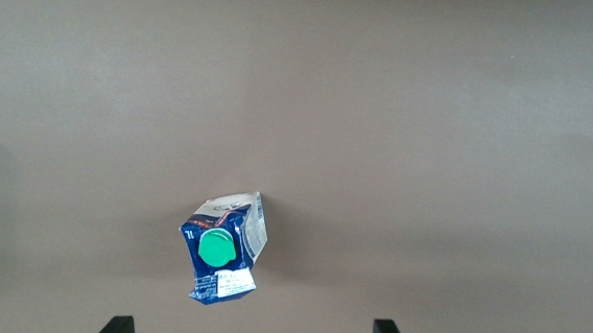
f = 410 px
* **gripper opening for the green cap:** 3.1 cm.
